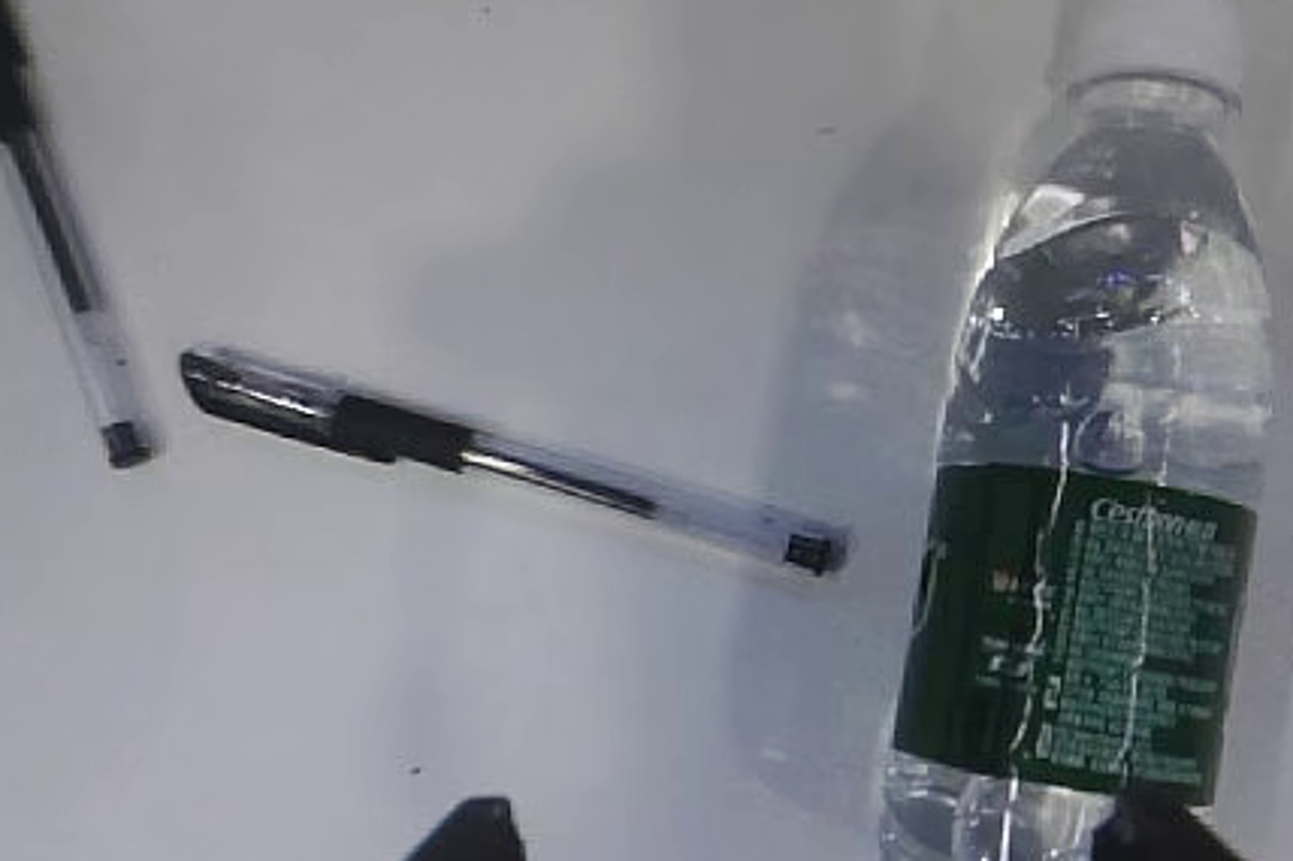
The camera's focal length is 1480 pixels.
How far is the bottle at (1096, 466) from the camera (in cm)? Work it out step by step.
True size ≈ 5.7 cm
Opposite edges: (942, 442), (1258, 493)
Apparent size = sqrt((1258 - 942)^2 + (493 - 442)^2) = 320 px
Depth = focal length * true size / apparent size = 1480 * 5.7 / 320 = 26.4 cm
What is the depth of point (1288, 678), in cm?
30.5
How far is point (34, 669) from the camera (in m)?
0.339
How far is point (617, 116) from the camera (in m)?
0.332
